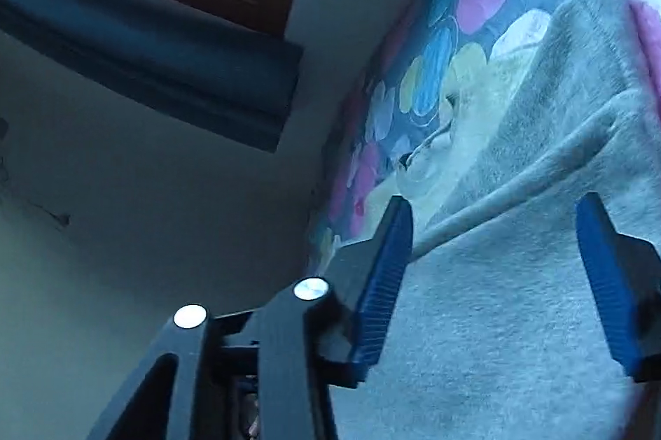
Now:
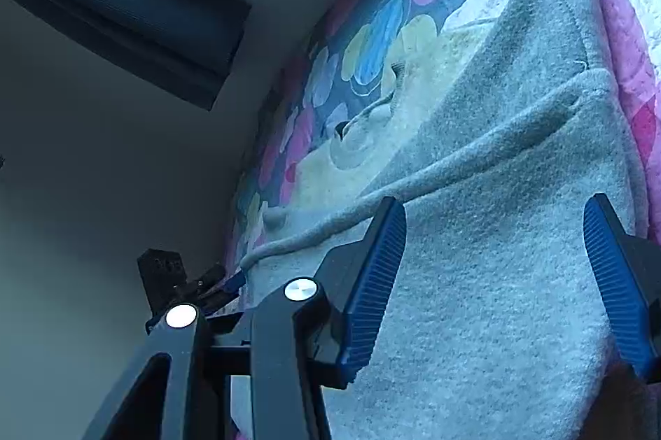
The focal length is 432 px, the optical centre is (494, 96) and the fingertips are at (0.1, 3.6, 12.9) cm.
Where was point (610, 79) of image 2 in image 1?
[645, 97]
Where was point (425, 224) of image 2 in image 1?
[491, 248]
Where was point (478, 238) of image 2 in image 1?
[538, 257]
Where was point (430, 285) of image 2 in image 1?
[498, 303]
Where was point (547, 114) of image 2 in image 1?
[589, 137]
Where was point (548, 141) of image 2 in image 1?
[593, 162]
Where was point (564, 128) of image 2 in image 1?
[605, 149]
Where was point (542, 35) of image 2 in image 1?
[581, 59]
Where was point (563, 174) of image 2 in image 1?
[608, 191]
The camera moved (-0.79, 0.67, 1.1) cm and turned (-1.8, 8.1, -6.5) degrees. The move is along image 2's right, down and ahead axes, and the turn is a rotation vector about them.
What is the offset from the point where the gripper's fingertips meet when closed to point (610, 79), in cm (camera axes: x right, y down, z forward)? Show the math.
Match in image 1: (645, 97)
Lens distortion: too large to triangulate
Depth by eye ≈ 16.7 cm
Right of the camera = (x − centre x) × depth / focal length = (610 − 494) × 16.7 / 432 = 4.5 cm
Down from the camera = (y − centre y) × depth / focal length = (79 − 96) × 16.7 / 432 = -0.7 cm
From the fingertips = (right, down, depth) − fingertips = (4.5, -0.7, 16.7) − (0.1, 3.6, 12.9) = (4.4, -4.3, 3.8) cm
Between the fingers? no
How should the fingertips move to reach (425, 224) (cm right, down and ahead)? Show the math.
Match in image 1: (491, 248)
Lens distortion: too large to triangulate
Depth by eye ≈ 21.2 cm
Right of the camera ≈ -3.5 cm
Down from the camera ≈ 6.6 cm
From the fingertips = (right, down, depth) − fingertips = (-3.5, 6.6, 21.2) − (0.1, 3.6, 12.9) = (-3.6, 3.0, 8.3) cm
Between the fingers? no
